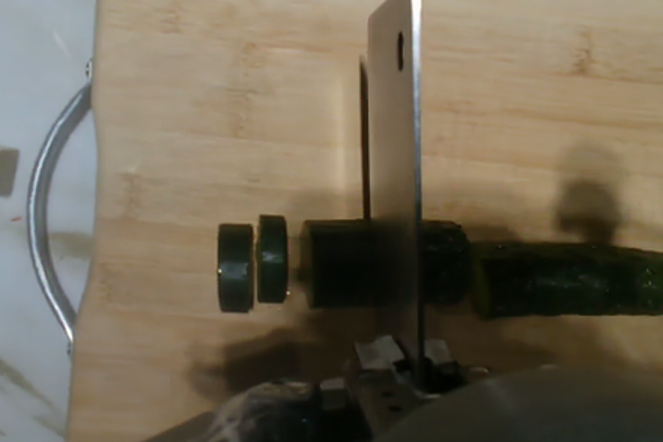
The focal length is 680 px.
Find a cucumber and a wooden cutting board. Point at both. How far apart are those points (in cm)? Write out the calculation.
Cucumber: at (540, 278), depth ~ 26.7 cm
Wooden cutting board: at (588, 78), depth ~ 28.7 cm
Offset across the image ~ 8.6 cm
Depth offset = 28.7 - 26.7 = 2.0 cm
Straight-line distance = sqrt(offset across the image**2 + depth offset**2) = sqrt(8.6**2 + 2.0**2) = 8.8 cm
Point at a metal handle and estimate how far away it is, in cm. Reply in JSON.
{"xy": [80, 104], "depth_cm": 30.1}
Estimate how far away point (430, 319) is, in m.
0.30
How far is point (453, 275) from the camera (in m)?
0.27
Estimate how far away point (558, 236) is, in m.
0.29
